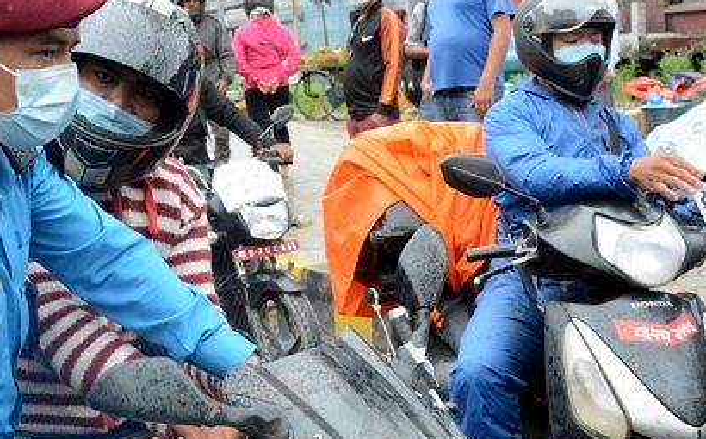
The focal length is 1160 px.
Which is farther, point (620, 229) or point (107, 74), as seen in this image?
point (620, 229)

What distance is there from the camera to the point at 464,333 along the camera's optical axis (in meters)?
3.27

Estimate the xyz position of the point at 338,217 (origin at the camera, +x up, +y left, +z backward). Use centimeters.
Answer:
(1, 5, -382)

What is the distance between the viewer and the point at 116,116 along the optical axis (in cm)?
239

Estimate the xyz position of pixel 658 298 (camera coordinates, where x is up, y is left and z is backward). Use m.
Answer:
(-0.20, -0.75, -2.92)

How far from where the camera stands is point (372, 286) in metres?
3.80

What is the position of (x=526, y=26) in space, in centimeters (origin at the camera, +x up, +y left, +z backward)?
(56, -50, -347)

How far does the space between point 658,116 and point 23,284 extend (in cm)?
877

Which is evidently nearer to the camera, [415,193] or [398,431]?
[398,431]

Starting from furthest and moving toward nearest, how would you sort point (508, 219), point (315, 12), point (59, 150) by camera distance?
1. point (315, 12)
2. point (508, 219)
3. point (59, 150)

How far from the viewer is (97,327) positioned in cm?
231

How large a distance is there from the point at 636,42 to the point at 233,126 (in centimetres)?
2221

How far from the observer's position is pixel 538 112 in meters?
3.47

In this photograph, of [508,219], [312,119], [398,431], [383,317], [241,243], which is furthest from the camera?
[312,119]

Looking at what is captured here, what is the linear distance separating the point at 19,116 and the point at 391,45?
662cm

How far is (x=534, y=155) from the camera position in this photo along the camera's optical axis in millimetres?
3296

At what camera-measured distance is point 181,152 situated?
798 centimetres

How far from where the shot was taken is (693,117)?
22.6 feet

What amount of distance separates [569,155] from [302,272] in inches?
153

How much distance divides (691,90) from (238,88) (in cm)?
1355

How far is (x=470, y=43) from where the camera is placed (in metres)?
7.06

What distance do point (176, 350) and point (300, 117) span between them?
1700 cm

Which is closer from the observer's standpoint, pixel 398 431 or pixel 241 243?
pixel 398 431
